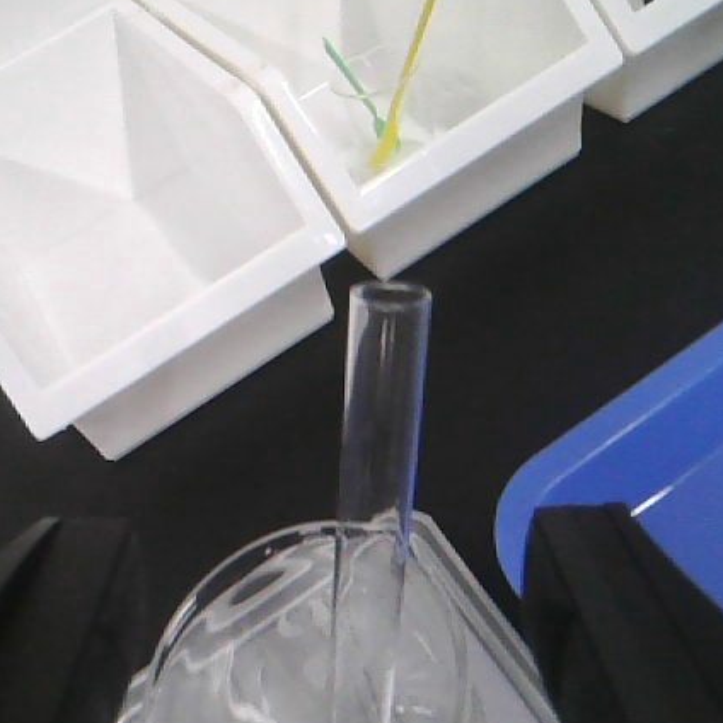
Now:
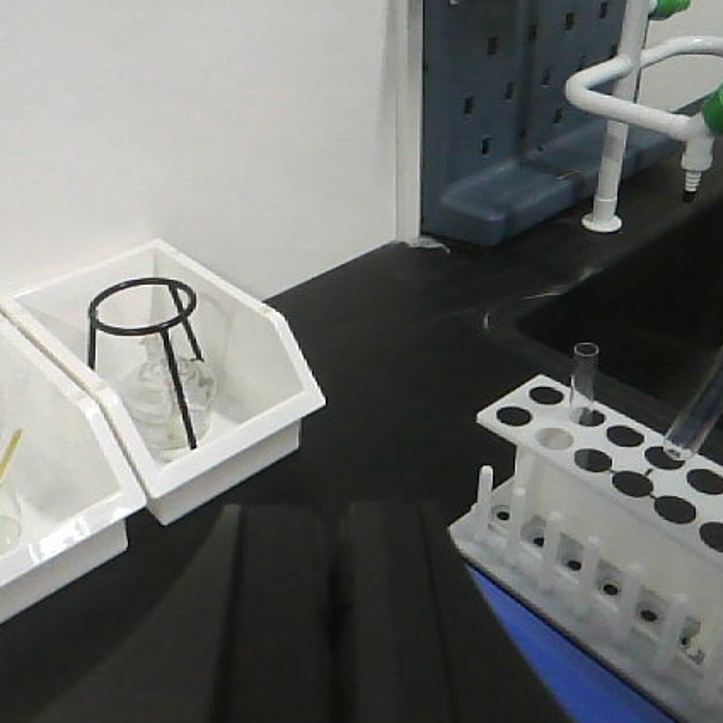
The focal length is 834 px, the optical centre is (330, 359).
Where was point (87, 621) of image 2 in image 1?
[546, 239]
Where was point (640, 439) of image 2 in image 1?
out of view
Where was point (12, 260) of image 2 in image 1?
out of view
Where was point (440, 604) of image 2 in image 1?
on the gripper
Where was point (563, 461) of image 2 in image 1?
out of view
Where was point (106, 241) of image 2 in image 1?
out of view
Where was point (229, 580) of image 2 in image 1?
on the gripper
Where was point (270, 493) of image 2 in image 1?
out of view
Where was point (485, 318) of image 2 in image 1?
out of view
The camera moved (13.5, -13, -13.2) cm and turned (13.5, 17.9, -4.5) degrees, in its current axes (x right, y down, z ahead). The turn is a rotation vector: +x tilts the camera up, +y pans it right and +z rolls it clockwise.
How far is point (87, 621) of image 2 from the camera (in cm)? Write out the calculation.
Same point in image 1: (546, 239)
Lens distortion: small
Without the rotation = (546, 239) rotated by (-13.5, -17.9, 4.5) degrees = (280, 445)
Parallax in x = 280 - 87 = 193 px
Pixels from centre = 280 - 330 = -50 px
Depth = (focal length · move right - pixels from centre · move ahead) / parallax = (834 · 13.5 - (-50) · (-13.2)) / 193 = (11259 - 660) / 193 = 10599 / 193 = 54.9 cm
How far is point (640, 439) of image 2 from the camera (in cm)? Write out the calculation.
Same point in image 1: out of view, so can't triangulate
Depth by eye ≈ 53.8 cm
